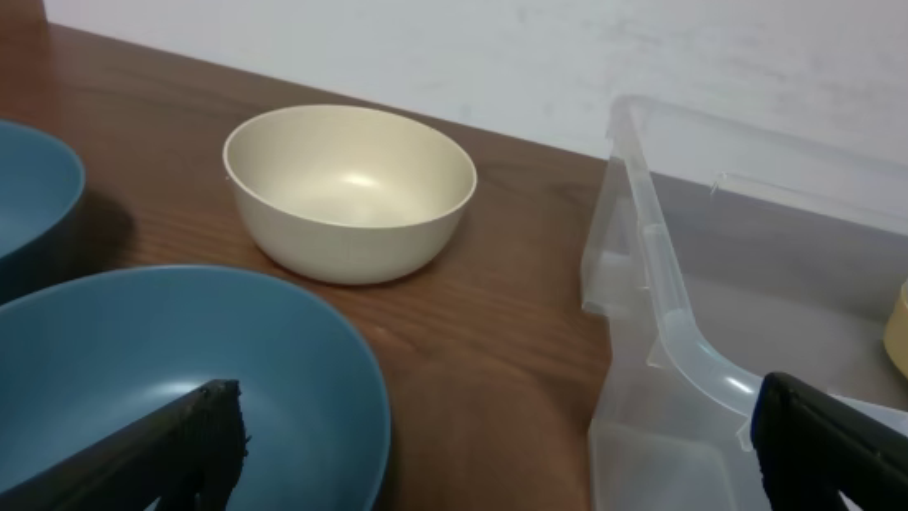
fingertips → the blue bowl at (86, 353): 23 centimetres.
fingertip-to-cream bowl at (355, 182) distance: 36 centimetres.
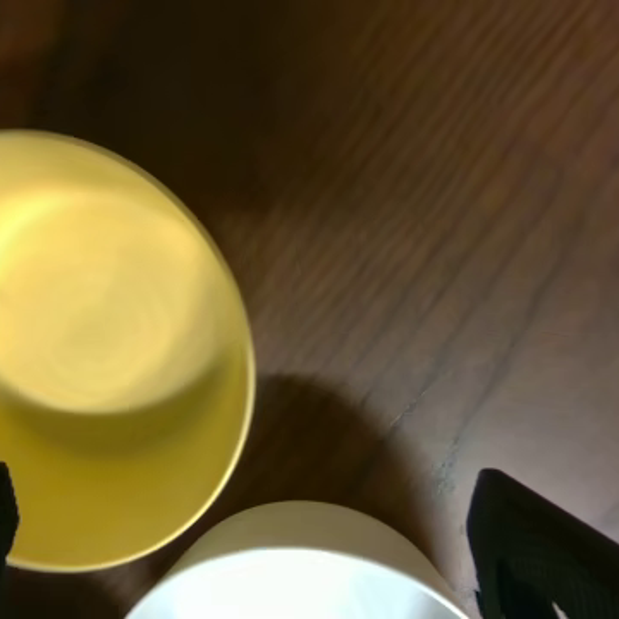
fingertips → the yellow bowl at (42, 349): 12 centimetres.
